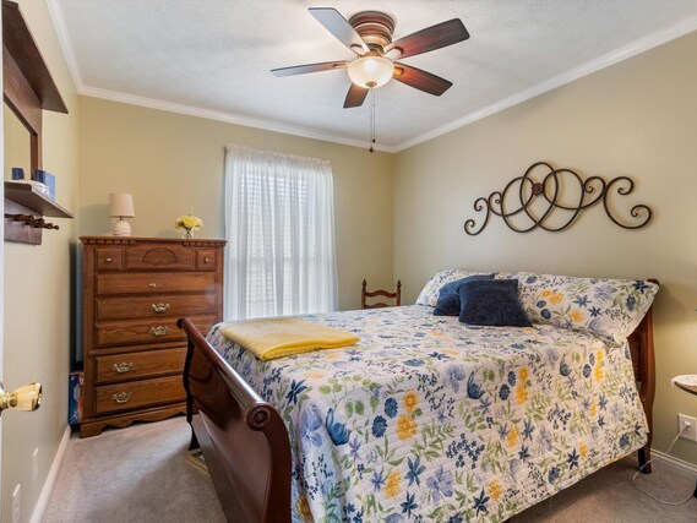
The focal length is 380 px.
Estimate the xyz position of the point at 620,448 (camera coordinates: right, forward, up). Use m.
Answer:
(1.49, 2.01, -1.02)

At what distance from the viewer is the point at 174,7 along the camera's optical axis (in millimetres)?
2113

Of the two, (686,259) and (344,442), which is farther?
(686,259)

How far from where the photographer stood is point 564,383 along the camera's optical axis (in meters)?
1.85

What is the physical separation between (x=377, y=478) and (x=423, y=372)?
16.1 inches

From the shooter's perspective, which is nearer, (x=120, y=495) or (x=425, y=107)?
(x=120, y=495)

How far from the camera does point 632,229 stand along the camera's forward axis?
2.37 metres

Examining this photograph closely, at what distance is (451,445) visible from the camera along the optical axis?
4.83ft

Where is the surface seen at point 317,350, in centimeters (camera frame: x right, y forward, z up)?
(-14, 176, -42)

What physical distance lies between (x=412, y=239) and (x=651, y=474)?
2.86 meters

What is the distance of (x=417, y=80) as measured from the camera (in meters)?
2.33

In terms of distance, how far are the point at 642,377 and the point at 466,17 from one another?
2.36 meters

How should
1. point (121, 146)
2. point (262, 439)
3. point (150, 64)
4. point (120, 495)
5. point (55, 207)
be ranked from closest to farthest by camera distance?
point (262, 439) → point (55, 207) → point (120, 495) → point (150, 64) → point (121, 146)

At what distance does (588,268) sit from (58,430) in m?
3.59

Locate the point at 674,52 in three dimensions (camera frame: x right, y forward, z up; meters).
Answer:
(1.95, 2.19, 1.25)

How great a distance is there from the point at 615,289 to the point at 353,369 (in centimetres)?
170

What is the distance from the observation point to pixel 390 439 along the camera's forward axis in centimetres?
135

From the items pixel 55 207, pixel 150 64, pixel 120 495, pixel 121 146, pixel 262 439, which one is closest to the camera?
pixel 262 439

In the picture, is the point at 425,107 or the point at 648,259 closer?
the point at 648,259

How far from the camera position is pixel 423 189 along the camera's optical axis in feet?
13.7

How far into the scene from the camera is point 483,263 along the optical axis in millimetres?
3433

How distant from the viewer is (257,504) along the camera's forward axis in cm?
122

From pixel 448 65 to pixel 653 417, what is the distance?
266 cm
